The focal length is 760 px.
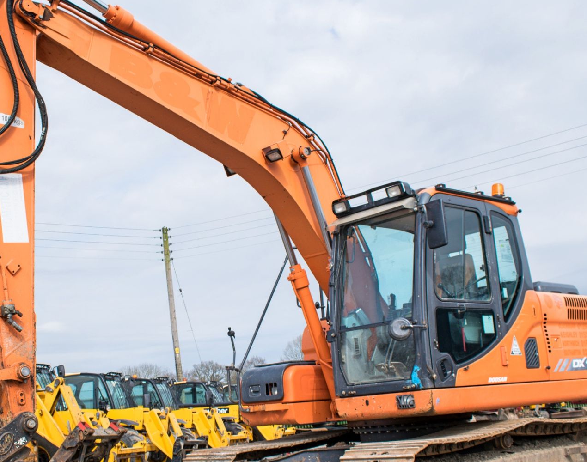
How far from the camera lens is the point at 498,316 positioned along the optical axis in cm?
718

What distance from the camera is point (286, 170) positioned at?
7727mm

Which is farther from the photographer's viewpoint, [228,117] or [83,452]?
[83,452]

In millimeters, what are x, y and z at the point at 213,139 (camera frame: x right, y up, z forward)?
(-764, 876, 7250)

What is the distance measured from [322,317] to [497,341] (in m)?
1.71

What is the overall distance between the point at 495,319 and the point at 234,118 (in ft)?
10.3

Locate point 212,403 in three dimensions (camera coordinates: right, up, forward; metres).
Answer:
(-2.14, -4.58, 19.83)

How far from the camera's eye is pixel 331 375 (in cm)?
755

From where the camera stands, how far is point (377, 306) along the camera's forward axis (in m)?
6.92

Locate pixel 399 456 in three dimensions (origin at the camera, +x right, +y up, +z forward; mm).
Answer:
(832, -1782, 5967)

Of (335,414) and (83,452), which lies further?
(83,452)

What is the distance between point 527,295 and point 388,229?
64.1 inches

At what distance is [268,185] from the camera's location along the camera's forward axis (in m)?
7.69

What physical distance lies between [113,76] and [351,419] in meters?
3.71

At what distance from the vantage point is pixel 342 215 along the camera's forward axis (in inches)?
291

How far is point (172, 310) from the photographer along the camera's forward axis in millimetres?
29298

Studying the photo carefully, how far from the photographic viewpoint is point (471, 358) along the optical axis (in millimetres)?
6790

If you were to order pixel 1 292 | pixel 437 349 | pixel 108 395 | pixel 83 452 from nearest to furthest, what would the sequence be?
1. pixel 1 292
2. pixel 437 349
3. pixel 83 452
4. pixel 108 395

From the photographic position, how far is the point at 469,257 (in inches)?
284

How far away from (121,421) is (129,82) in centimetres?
727

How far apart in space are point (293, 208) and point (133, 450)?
19.6ft

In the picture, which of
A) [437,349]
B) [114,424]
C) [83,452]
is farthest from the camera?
[114,424]

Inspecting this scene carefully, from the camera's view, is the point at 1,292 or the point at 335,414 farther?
the point at 335,414
